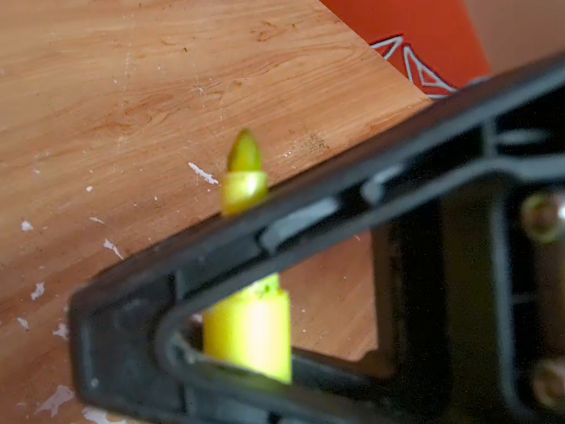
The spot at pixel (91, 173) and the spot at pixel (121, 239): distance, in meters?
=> 0.06
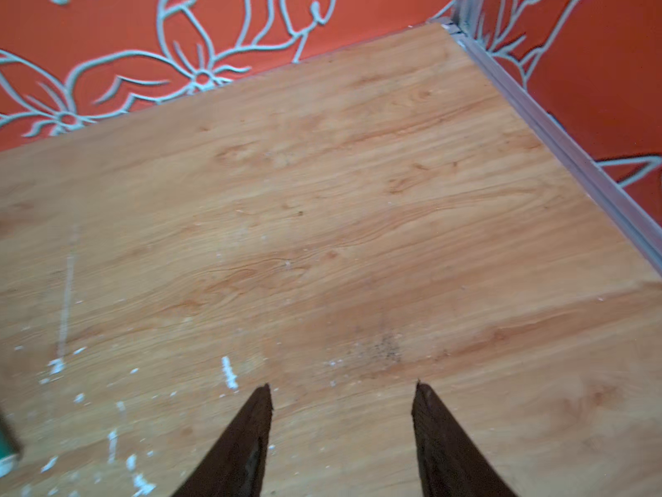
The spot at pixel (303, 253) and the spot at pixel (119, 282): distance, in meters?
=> 0.20
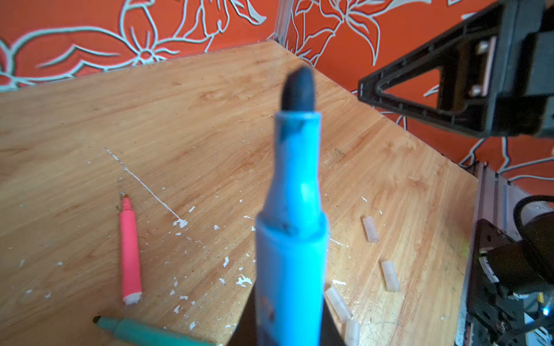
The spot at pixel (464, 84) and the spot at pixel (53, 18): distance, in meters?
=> 0.58
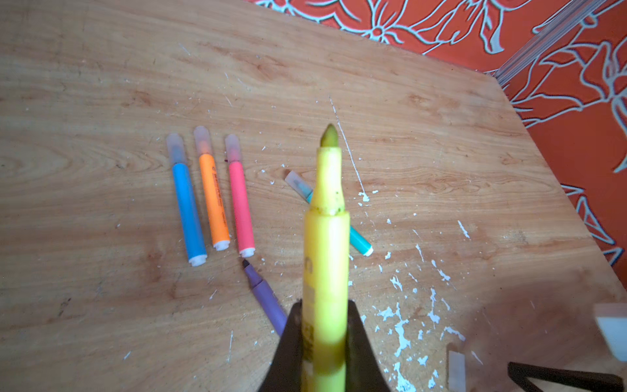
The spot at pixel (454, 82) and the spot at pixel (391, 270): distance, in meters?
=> 0.50
